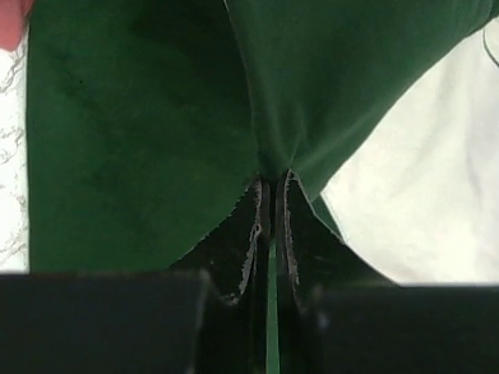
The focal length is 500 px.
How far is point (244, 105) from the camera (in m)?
0.273
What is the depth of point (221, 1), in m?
0.251
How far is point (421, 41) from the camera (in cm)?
26.7
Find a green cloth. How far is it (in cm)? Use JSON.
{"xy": [167, 96], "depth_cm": 25.2}
